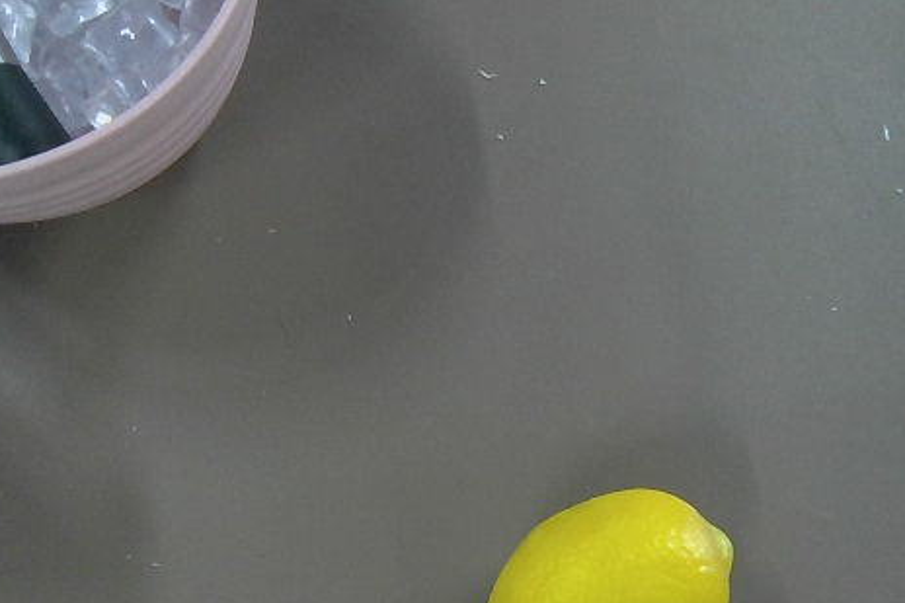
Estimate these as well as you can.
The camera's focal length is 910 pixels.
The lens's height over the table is 353 millimeters.
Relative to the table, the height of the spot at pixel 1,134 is 84 millimeters.
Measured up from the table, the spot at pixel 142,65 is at 61 millimeters.
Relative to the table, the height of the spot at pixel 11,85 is 85 millimeters.
